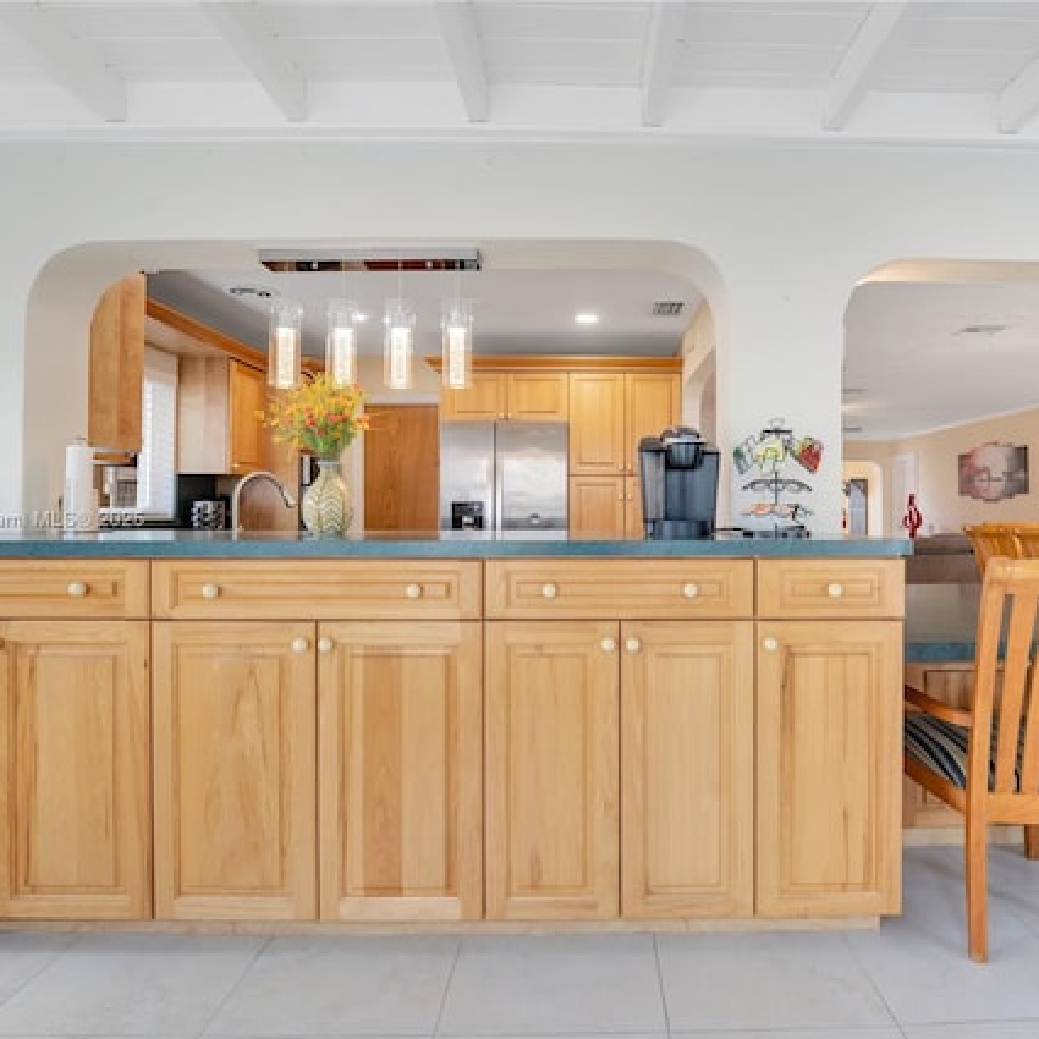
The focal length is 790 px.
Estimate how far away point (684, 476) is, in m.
2.191
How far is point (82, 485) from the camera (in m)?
2.424
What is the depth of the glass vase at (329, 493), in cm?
227.0
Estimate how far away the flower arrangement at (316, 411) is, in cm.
224.2
